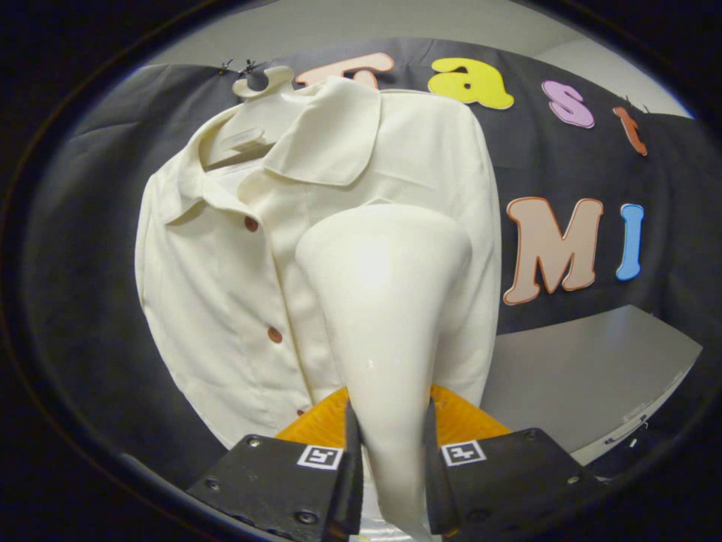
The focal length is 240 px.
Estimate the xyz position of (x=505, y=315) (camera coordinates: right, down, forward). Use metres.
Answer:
(0.368, 0.133, 0.537)

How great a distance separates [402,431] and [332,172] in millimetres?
184

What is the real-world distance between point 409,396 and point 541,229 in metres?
0.580

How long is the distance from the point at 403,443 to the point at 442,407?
1.14 inches

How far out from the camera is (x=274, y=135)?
6.51 inches

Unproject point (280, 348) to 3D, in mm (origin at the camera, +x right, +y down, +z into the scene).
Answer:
(-70, 73, 188)

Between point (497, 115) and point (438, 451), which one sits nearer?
point (438, 451)

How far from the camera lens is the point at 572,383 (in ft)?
0.679

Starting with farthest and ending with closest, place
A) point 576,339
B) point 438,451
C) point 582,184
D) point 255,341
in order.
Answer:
1. point 582,184
2. point 576,339
3. point 255,341
4. point 438,451

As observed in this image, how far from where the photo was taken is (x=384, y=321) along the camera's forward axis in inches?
4.16

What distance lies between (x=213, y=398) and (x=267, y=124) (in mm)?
337

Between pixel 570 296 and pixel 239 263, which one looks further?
pixel 570 296

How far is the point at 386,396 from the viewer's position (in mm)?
95

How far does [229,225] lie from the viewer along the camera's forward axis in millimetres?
178

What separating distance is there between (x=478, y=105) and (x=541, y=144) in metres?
0.205

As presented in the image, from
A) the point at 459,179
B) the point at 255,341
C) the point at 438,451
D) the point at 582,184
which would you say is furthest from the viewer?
the point at 582,184

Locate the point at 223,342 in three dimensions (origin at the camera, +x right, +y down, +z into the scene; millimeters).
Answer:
(-136, 76, 197)

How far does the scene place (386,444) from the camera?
0.285 ft

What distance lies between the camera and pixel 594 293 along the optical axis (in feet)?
1.530

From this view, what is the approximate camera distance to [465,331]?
16.1 cm

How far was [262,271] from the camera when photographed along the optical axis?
18.0 cm

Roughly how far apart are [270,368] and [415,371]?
0.495 ft

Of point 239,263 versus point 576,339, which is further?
point 576,339
